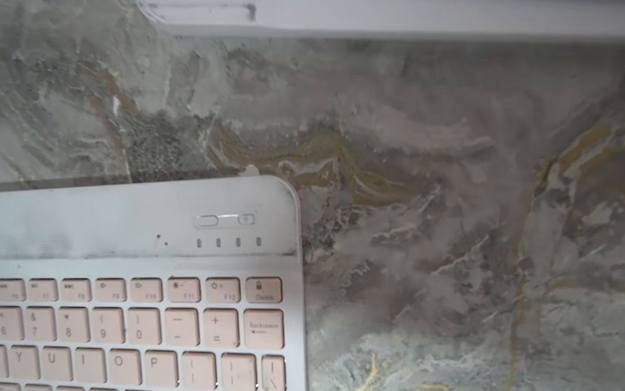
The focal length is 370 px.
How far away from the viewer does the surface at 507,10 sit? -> Approx. 0.126 metres.
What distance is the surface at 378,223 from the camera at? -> Approx. 0.137 metres.
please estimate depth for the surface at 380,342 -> Approx. 0.136 metres.
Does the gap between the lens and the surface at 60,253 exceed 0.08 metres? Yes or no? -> Yes.
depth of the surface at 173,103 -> Approx. 0.147 metres.
